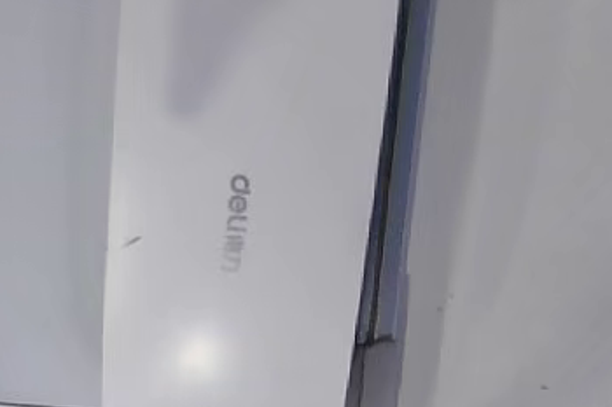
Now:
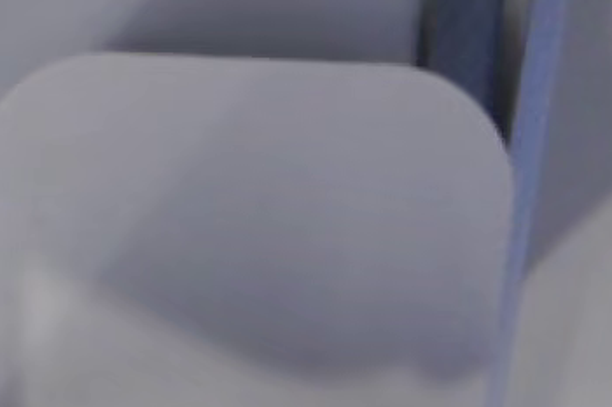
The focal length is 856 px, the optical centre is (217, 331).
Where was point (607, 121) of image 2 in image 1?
[486, 8]
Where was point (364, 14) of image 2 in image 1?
out of view
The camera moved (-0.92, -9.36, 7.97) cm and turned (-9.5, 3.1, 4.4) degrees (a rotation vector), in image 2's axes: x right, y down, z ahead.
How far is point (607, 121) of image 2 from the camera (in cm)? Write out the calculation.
Match in image 1: (486, 8)
Lens distortion: small
Without the rotation = (486, 8) rotated by (9.5, -3.1, -4.4) degrees = (423, -180)
Disparity in y = -180 − 121 = -301 px
Pixels from centre = -180 − 331 = -511 px
Depth = (focal length × move down − pixels from centre × move ahead) ÷ disparity = (856 × (-9.36) − (-511) × 7.97) ÷ (-301) = (-8012.16 − (-4072.67)) ÷ (-301) = -3939.49 ÷ (-301) = 13.1 cm
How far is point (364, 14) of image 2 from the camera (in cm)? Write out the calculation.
Match in image 1: out of view, so can't triangulate
Estimated depth ≈ 11.9 cm
